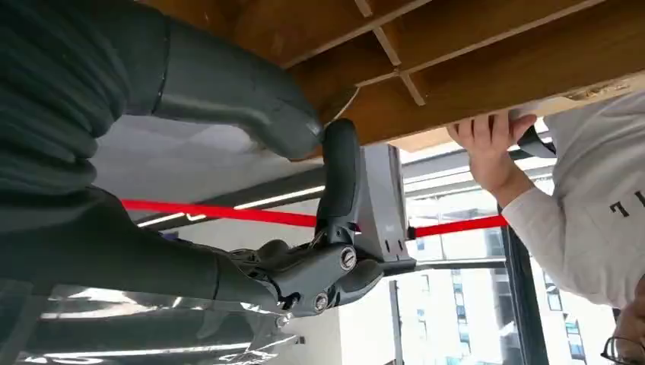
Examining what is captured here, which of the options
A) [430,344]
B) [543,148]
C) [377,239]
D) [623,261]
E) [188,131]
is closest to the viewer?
[623,261]

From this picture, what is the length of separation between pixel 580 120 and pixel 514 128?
0.357m

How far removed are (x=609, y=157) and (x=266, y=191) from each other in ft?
11.249

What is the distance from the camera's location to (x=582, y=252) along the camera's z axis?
0.688 m

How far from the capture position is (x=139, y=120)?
213.0 cm

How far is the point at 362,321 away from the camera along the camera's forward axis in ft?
10.871

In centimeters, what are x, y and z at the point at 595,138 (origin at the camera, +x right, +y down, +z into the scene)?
(59.1, -10.0, 70.8)

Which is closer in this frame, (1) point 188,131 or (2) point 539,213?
(2) point 539,213

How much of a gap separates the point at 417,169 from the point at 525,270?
1363mm

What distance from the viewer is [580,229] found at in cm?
69.5

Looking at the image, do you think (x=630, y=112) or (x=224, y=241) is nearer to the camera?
(x=630, y=112)

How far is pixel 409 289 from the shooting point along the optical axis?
3859mm

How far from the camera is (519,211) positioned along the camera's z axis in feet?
2.417

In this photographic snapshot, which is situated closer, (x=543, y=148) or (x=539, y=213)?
(x=539, y=213)

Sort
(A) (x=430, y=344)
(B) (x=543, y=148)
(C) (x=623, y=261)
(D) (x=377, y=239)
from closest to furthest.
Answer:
1. (C) (x=623, y=261)
2. (B) (x=543, y=148)
3. (D) (x=377, y=239)
4. (A) (x=430, y=344)

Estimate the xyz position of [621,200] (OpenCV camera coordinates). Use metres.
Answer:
(0.591, 0.031, 0.646)

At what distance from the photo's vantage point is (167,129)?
229.2 centimetres

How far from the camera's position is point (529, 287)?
276.8 centimetres

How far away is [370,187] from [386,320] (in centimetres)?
280.9

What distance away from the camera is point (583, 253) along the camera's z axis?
688mm

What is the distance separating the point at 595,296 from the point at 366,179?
2.686ft

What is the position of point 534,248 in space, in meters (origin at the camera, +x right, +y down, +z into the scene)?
(0.480, 0.145, 0.743)

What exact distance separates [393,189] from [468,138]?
101.4cm
